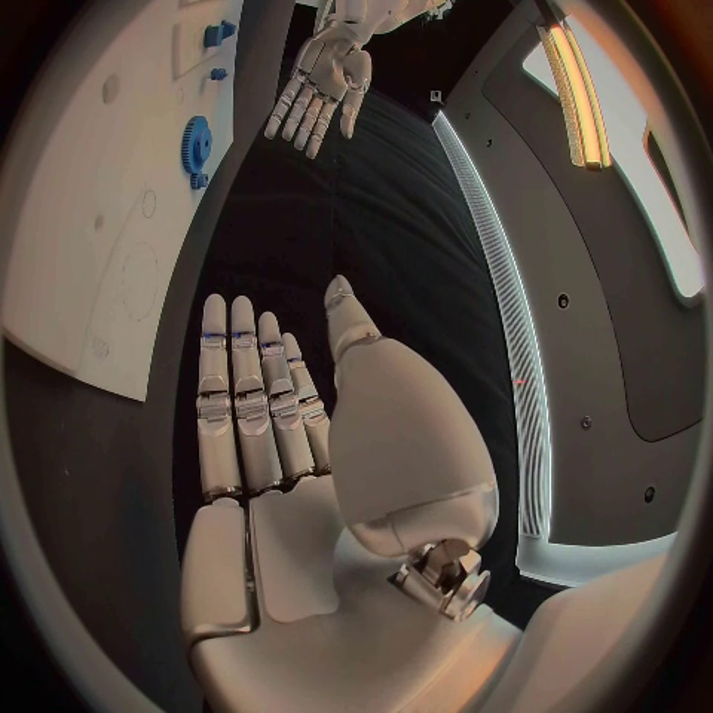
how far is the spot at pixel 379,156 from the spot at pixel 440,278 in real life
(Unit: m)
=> 0.811 metres
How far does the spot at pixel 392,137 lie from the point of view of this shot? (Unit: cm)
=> 129.5 centimetres
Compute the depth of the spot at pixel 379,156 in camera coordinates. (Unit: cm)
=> 110.2 centimetres
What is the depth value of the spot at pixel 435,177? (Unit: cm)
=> 140.4 centimetres
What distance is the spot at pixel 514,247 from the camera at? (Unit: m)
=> 1.270 metres
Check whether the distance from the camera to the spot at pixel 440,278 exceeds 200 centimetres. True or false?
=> False
